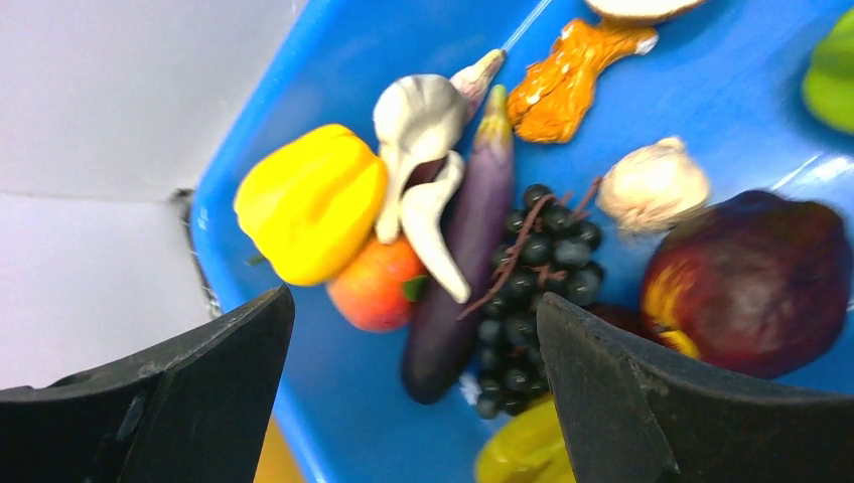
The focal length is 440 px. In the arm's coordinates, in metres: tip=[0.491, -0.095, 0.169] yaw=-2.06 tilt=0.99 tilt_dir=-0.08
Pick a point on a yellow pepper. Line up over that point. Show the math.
Yellow pepper: at (309, 195)
Where the gripper would land: (518, 279)
Offset right in the picture ≈ -0.100 m
Offset up in the picture ≈ 0.047 m
Picture right, in the arm's axes = (cos(yaw), sin(yaw)) = (cos(-2.06), sin(-2.06)) = (-0.470, -0.883)
Picture up, in the arm's axes = (-sin(yaw), cos(yaw)) = (0.883, -0.470)
Move = offset right × picture right + offset up × picture up = -0.100 × (-0.470, -0.883) + 0.047 × (0.883, -0.470) = (0.089, 0.066) m
New position = tip + move = (0.491, -0.095) + (0.089, 0.066) = (0.580, -0.029) m
Length of the move = √(0.089² + 0.066²) = 0.111 m
Lined up before moving (within 0.02 m)? 0.111 ≥ 0.02, so no
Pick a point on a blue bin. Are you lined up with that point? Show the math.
Blue bin: at (707, 91)
Where the gripper would land: (518, 279)
Offset right in the picture ≈ 0.090 m
Offset up in the picture ≈ 0.100 m
Picture right, in the arm's axes = (cos(yaw), sin(yaw)) = (cos(-2.06), sin(-2.06)) = (-0.470, -0.883)
Picture up, in the arm's axes = (-sin(yaw), cos(yaw)) = (0.883, -0.470)
Move = offset right × picture right + offset up × picture up = 0.090 × (-0.470, -0.883) + 0.100 × (0.883, -0.470) = (0.046, -0.126) m
New position = tip + move = (0.491, -0.095) + (0.046, -0.126) = (0.537, -0.221) m
Length of the move = √(0.046² + (-0.126)²) = 0.134 m
Lined up (within 0.02 m)? 0.134 ≥ 0.02, so no
